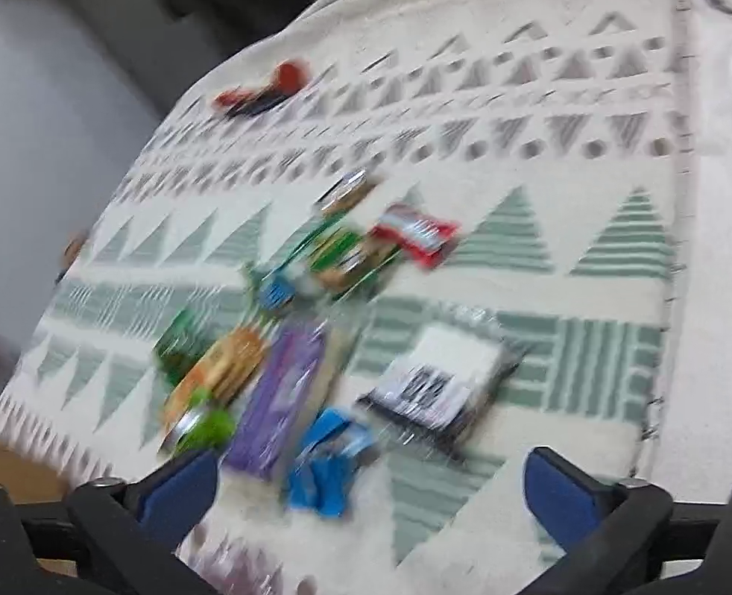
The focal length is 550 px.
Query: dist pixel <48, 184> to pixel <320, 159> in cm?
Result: 134 centimetres.
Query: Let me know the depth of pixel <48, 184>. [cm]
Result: 147 centimetres.
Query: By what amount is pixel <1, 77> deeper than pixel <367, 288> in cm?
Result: 91 centimetres.
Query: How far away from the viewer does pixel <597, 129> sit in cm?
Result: 36 centimetres.
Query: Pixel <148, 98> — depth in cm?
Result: 174 centimetres.
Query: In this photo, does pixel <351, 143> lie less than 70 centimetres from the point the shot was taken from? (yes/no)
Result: Yes.
